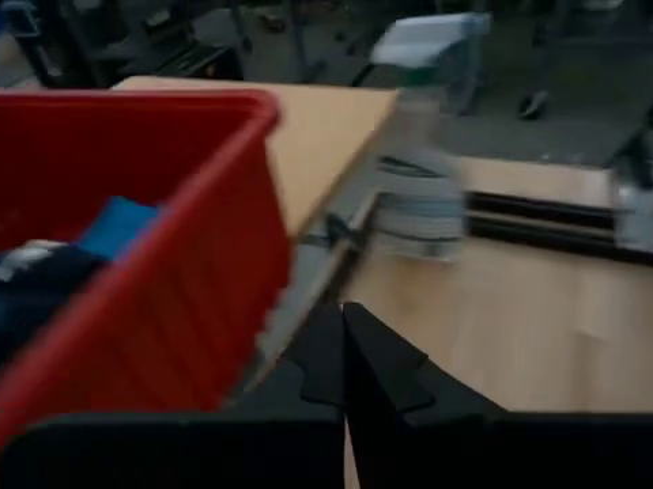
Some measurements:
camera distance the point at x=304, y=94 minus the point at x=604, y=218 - 373 millimetres.
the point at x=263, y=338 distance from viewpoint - 479 millimetres.
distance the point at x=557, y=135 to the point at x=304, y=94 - 1707 millimetres.
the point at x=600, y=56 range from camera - 2729 millimetres.
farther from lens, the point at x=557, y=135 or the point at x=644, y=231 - The point at x=557, y=135.
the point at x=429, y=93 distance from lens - 423 millimetres.
